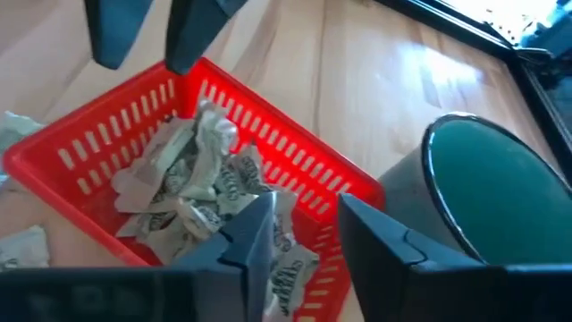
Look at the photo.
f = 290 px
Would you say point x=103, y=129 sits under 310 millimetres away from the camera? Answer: yes
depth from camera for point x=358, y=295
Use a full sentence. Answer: The estimated depth of point x=358, y=295 from the camera is 88 millimetres.
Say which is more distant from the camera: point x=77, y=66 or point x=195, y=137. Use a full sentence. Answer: In terms of distance to the camera, between point x=77, y=66 and point x=195, y=137 the larger belongs to point x=77, y=66.
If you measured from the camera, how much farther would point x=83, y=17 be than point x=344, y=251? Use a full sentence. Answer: Along the optical axis, point x=83, y=17 is offset behind point x=344, y=251 by 132 millimetres.
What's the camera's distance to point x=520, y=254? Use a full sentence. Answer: From the lens, point x=520, y=254 is about 169 millimetres away.
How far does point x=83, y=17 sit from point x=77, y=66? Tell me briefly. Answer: Straight-line distance, point x=77, y=66 to point x=83, y=17: 54 millimetres.
